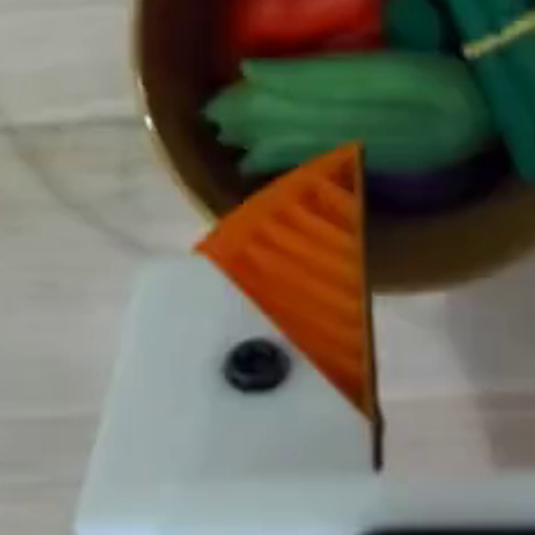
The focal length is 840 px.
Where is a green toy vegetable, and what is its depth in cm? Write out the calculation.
Location: (396, 99)
Endpoints: (205, 114), (485, 110)
Size in pixels = sqrt((485 - 205)^2 + (114 - 110)^2) = 280 px
Physical size: about 9.0 cm
Distance from the camera = focal length * physical size / size in pixels = 840 * 9.0 / 280 = 27.0 cm
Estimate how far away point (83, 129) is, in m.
0.352
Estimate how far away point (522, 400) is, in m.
0.355
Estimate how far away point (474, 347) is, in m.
0.351
